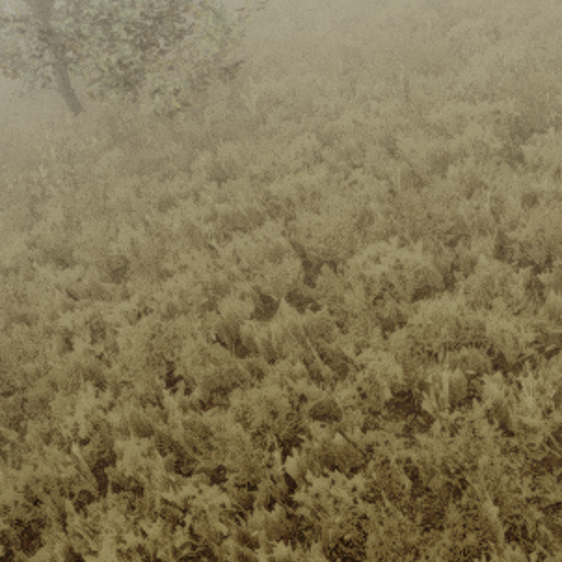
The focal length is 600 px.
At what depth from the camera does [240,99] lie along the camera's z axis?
10.4 metres

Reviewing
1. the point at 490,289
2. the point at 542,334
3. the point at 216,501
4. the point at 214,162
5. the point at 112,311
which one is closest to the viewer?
the point at 216,501

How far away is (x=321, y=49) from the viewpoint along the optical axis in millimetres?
10146

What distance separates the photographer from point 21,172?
10.1 metres

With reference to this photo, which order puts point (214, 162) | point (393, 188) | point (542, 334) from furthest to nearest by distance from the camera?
point (214, 162) → point (393, 188) → point (542, 334)

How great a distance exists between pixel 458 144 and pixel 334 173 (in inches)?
59.8

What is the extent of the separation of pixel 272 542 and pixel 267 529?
19cm

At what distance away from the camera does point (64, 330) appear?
647cm

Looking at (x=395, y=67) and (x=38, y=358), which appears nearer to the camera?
(x=38, y=358)

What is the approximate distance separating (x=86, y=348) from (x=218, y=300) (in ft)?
4.64

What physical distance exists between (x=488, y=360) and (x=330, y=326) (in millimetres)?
1298

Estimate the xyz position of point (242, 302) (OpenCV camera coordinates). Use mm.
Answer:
(-397, 183, 5792)

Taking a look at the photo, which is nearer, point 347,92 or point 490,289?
point 490,289

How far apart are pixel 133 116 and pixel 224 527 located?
7708 millimetres

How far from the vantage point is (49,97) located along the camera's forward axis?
13.4 meters

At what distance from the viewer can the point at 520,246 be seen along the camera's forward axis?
570cm

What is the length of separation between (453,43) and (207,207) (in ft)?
17.1

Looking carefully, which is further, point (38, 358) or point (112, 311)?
point (112, 311)

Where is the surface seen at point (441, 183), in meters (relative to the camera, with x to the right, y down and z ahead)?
(1.59, -1.04, 6.44)

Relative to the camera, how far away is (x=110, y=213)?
7.99 meters

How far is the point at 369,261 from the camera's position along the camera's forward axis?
5653 millimetres

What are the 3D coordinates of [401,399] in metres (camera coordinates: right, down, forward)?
(0.87, 0.87, 4.96)

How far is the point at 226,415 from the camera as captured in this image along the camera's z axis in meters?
4.51
